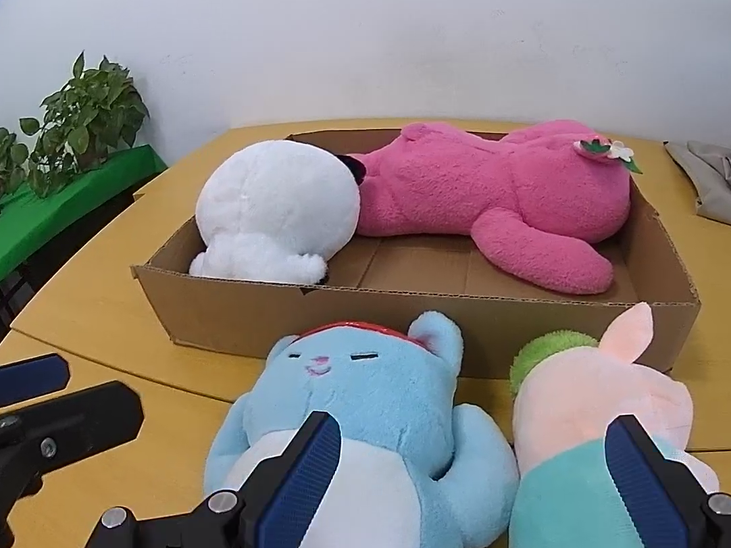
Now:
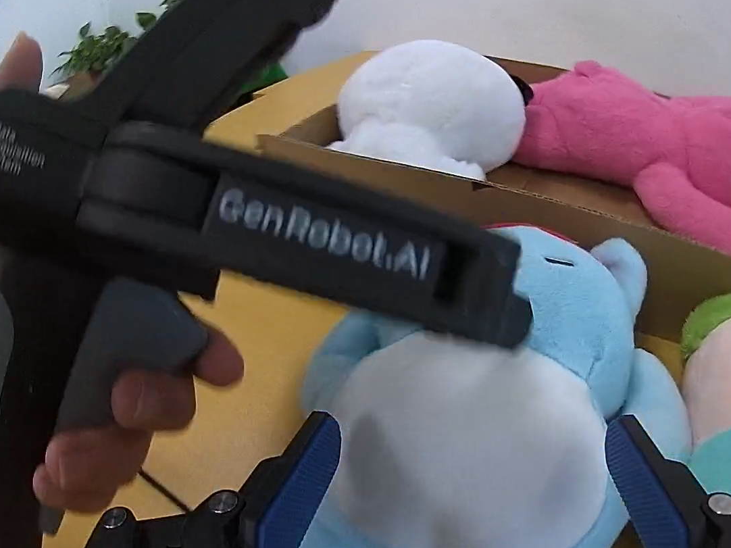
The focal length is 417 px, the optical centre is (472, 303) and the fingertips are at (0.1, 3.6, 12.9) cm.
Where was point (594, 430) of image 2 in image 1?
[408, 490]
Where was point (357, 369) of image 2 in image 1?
[235, 466]
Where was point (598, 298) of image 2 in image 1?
[401, 379]
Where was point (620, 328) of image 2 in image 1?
[427, 398]
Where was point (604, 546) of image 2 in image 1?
out of view
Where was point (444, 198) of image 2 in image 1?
[279, 307]
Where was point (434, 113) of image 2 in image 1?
[271, 218]
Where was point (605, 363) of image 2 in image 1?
[411, 434]
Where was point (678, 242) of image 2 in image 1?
[488, 302]
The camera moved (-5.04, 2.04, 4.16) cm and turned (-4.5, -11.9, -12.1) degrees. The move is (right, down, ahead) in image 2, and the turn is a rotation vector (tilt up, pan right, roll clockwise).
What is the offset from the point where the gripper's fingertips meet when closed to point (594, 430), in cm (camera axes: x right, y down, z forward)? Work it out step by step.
Same point in image 1: (408, 490)
Lens distortion: too large to triangulate
Depth by eye ≈ 13.2 cm
Right of the camera ≈ 4.1 cm
Down from the camera ≈ 4.3 cm
From the fingertips = (right, down, depth) - fingertips = (4.1, 4.3, 13.2) - (0.1, 3.6, 12.9) = (4.0, 0.7, 0.3) cm
Between the fingers? maybe
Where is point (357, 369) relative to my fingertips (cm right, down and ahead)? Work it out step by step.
Same point in image 1: (235, 466)
Lens distortion: too large to triangulate
Depth by eye ≈ 15.4 cm
Right of the camera ≈ -4.4 cm
Down from the camera ≈ 2.5 cm
From the fingertips = (right, down, depth) - fingertips = (-4.4, 2.5, 15.4) - (0.1, 3.6, 12.9) = (-4.5, -1.1, 2.5) cm
Between the fingers? no
